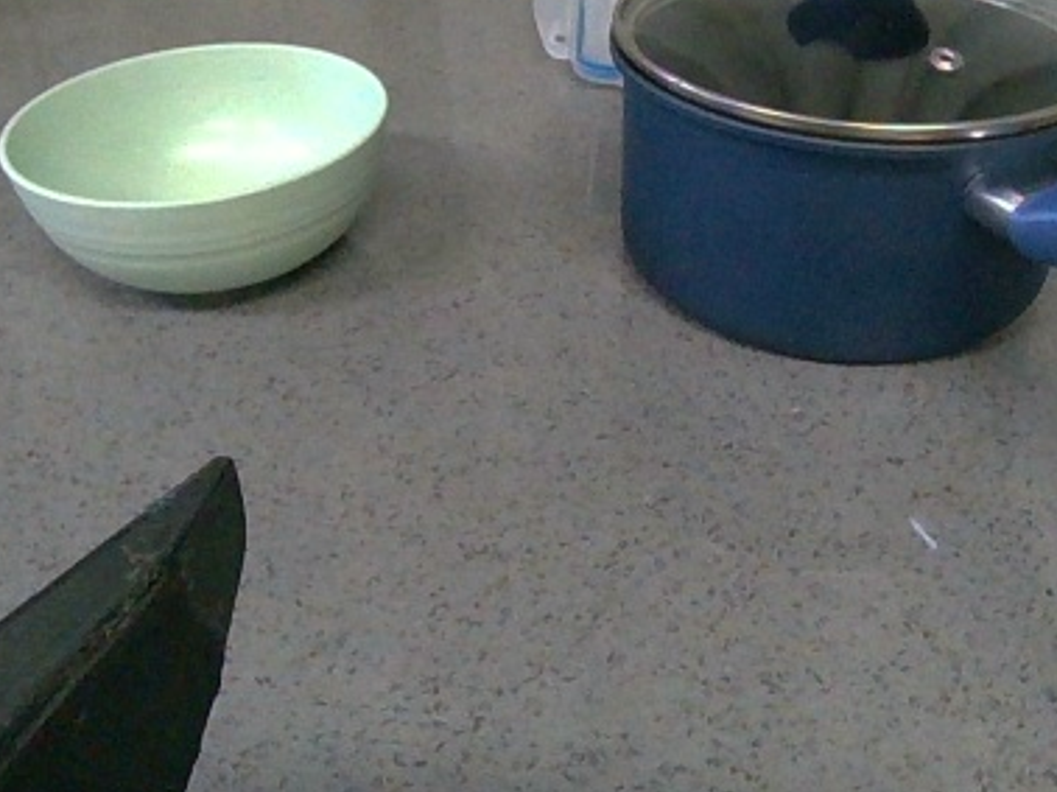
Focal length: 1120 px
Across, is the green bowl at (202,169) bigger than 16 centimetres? no
